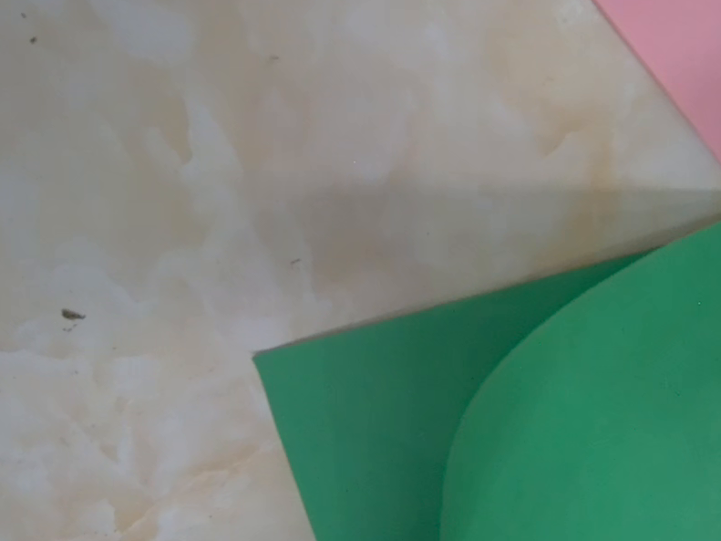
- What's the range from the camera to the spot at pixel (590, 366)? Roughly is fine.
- 6 inches
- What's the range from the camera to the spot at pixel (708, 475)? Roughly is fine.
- 6 inches
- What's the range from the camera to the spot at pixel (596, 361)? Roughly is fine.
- 6 inches
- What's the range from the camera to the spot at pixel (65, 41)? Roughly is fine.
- 6 inches
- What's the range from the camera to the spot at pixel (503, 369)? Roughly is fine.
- 6 inches
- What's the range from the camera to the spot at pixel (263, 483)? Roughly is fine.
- 7 inches
